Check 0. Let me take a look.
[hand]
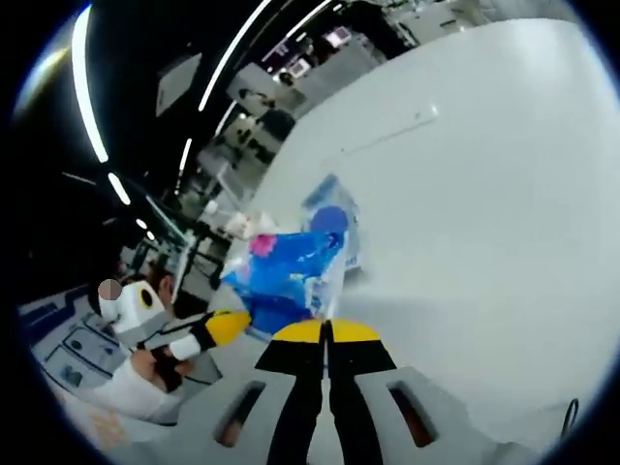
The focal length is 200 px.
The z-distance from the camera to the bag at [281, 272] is 165 mm.
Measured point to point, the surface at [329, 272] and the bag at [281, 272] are 47 mm apart.
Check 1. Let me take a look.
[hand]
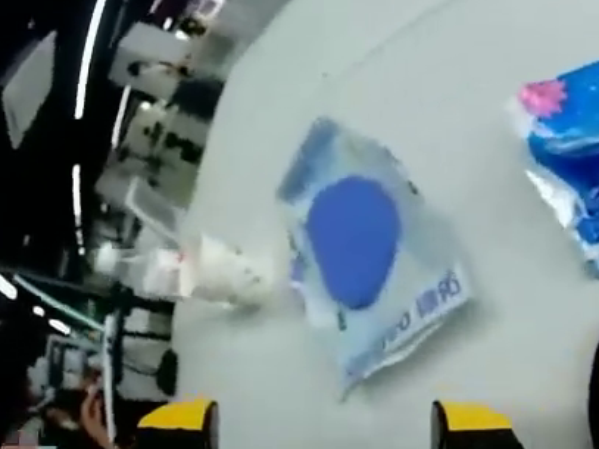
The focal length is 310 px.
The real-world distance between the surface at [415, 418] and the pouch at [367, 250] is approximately 111 mm.
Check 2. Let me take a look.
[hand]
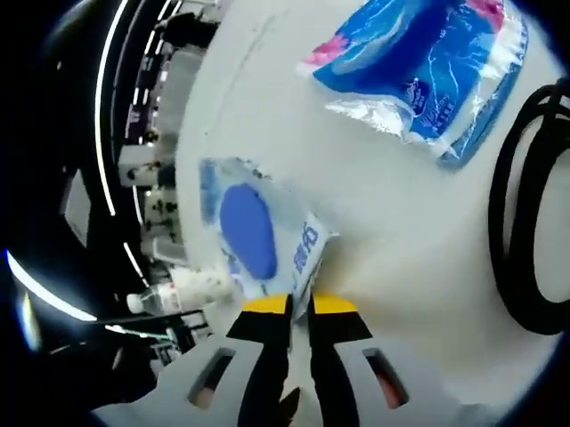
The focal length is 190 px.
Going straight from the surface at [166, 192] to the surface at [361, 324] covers 4470 mm.
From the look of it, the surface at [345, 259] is 100 mm from the camera.
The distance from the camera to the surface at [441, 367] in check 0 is 124 mm.
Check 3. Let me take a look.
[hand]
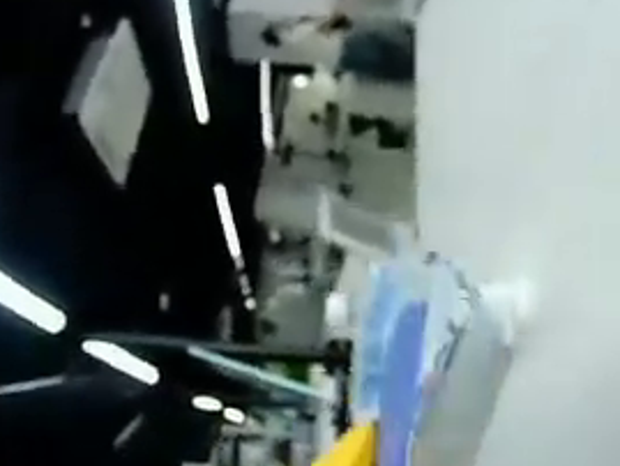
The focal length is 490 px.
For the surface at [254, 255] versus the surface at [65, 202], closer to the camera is the surface at [65, 202].
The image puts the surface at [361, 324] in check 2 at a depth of 69 mm.
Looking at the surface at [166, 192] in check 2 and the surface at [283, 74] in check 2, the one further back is the surface at [166, 192] in check 2.
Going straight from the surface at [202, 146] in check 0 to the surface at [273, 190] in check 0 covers 4589 mm.
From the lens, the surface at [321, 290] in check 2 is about 114 mm away.
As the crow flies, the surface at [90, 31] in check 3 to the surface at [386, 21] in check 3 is 2070 mm.
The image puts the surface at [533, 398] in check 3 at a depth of 364 mm.
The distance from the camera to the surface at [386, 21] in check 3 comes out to 2811 mm.
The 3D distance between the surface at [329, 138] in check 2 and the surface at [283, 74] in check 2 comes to 86 mm.
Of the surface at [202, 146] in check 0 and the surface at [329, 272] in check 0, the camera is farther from the surface at [202, 146] in check 0.
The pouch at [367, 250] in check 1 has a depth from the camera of 202 mm.
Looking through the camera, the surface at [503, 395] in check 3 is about 426 mm away.
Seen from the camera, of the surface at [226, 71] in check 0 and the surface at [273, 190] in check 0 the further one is the surface at [226, 71] in check 0.
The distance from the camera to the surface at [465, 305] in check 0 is 140 mm.
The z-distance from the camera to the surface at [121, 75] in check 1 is 3418 mm.
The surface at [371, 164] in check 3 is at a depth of 4603 mm.
